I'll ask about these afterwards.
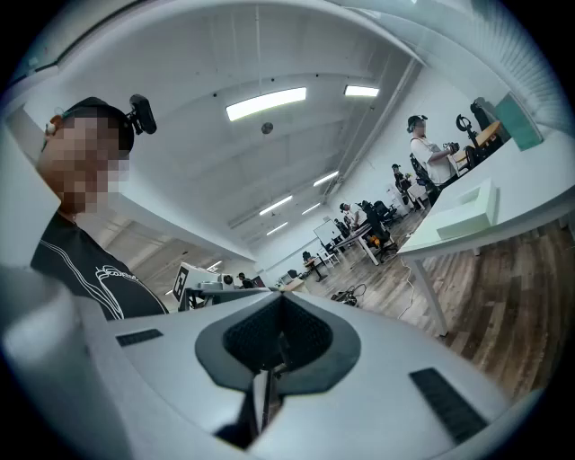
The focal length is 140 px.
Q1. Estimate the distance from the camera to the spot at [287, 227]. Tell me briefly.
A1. Estimated at 21.7 feet.

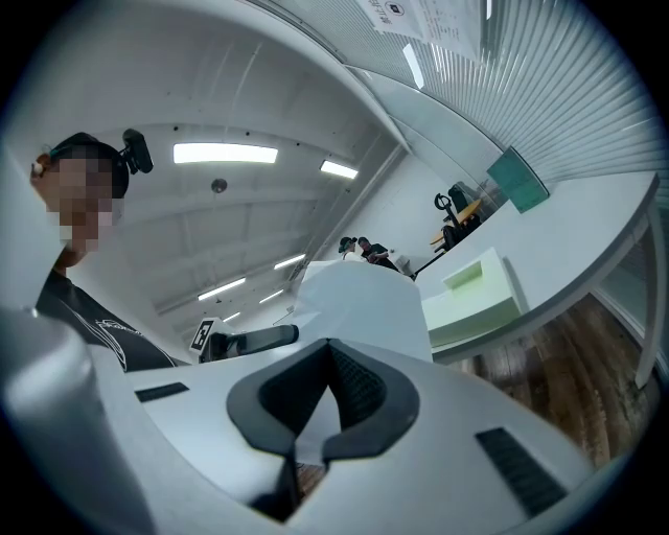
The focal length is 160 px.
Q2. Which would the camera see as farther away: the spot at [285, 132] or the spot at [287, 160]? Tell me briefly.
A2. It would be the spot at [287, 160].

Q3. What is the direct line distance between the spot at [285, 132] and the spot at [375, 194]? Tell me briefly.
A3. My estimate is 10.6 feet.

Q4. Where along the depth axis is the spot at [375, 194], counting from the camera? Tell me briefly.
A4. Looks like 15.3 feet.

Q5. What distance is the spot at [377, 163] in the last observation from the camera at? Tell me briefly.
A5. It's roughly 12.4 feet from the lens.

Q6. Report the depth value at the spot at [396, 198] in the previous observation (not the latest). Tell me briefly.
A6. Maybe 13.6 feet.

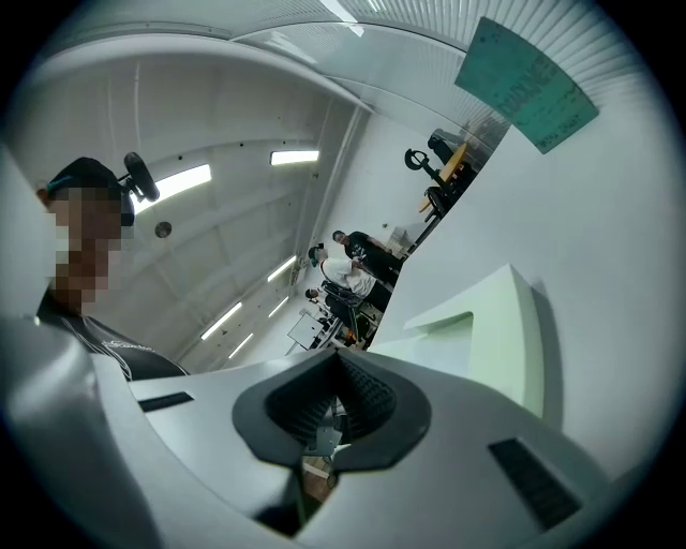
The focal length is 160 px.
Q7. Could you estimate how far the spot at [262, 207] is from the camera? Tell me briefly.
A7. Maybe 12.6 feet.

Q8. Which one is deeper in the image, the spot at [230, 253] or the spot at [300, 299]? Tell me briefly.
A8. The spot at [300, 299], it's more distant.

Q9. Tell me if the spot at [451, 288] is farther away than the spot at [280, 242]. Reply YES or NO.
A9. NO

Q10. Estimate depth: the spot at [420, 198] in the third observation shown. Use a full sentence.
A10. The spot at [420, 198] in the third observation shown sits about 11.8 feet away.

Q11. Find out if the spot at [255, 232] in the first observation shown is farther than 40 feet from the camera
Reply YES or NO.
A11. NO

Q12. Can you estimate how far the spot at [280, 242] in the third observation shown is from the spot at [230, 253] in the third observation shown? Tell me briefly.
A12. They're about 6.4 feet apart.

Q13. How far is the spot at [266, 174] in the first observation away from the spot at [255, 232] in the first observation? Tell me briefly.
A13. About 10.1 feet.

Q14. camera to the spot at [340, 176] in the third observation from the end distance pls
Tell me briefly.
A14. Looks like 19.2 feet.

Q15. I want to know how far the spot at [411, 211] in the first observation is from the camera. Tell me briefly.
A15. Depth: 12.3 feet.

